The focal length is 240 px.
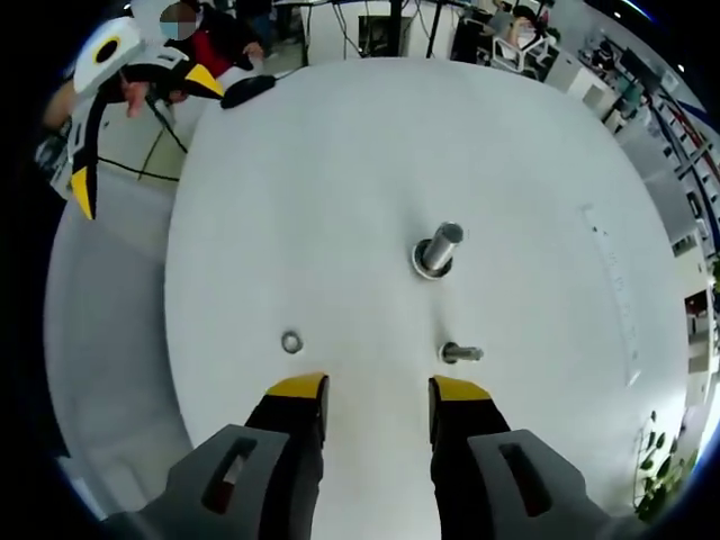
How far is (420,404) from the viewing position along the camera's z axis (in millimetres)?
176

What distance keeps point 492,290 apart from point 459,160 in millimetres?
163

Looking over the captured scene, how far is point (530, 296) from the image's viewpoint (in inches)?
8.02

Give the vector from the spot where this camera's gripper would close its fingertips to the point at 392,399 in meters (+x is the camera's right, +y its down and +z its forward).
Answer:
(0.016, 0.041, 0.052)

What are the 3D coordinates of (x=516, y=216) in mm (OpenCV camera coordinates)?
(172, -68, 231)

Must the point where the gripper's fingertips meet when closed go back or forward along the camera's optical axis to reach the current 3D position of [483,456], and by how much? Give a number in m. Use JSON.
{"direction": "back", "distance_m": 0.080}

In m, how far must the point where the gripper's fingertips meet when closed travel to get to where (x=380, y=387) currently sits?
0.063

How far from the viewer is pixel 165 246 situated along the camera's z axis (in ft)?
0.718

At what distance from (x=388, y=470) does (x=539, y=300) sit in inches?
8.68

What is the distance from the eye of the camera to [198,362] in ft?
0.592

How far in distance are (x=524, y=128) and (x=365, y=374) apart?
44.8 centimetres

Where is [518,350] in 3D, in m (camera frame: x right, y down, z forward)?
(0.144, 0.072, 0.188)

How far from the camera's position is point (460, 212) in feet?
0.754

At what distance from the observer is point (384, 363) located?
0.186 meters

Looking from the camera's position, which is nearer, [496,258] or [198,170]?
[496,258]

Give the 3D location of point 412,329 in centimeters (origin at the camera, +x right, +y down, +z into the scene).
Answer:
(3.8, 4.5, 19.5)

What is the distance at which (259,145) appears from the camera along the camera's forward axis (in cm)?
26.0

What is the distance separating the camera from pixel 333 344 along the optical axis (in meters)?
0.191

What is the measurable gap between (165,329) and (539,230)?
444 millimetres

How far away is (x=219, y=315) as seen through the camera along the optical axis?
0.640 feet

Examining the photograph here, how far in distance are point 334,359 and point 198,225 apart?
215mm

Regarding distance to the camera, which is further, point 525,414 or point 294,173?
point 294,173

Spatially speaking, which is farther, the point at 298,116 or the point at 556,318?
the point at 298,116

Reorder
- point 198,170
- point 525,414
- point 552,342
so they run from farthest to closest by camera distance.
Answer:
point 198,170 → point 552,342 → point 525,414

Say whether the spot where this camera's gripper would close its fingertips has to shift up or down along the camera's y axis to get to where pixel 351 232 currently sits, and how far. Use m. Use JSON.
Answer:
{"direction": "up", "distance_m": 0.102}

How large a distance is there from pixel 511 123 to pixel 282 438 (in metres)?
0.475

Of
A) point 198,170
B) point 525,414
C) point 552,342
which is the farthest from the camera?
point 198,170
